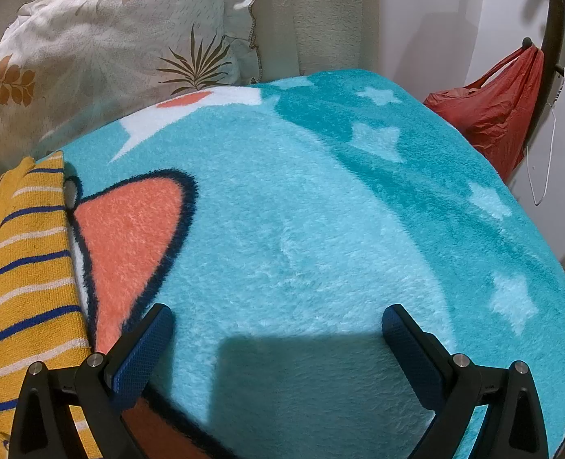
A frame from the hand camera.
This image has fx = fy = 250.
range to point 361,288 = 12.4cm.
point 344,152 camera distance = 18.6cm.
point 454,334 camera distance = 10.7cm.
point-to-point distance point 163,341–point 302,154 = 15.1cm.
point 163,341 depth estimate = 9.7cm.
